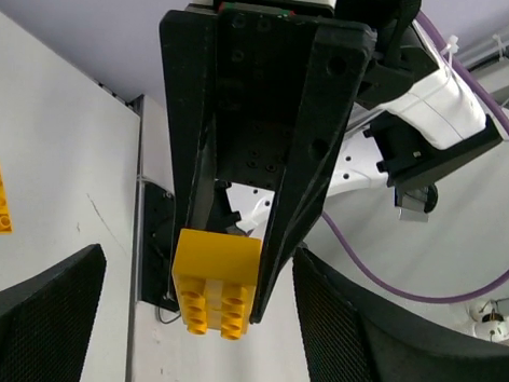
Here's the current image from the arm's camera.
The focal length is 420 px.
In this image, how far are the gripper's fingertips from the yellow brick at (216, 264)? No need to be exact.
1 centimeter
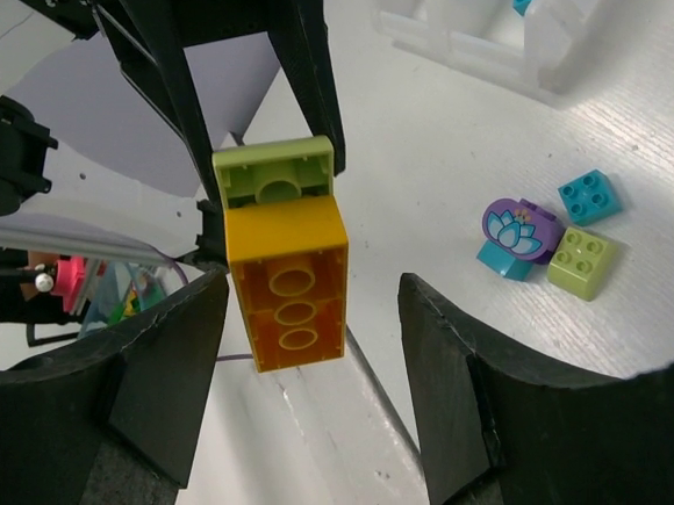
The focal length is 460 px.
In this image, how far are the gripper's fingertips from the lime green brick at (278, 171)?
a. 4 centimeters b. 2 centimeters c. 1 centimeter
a
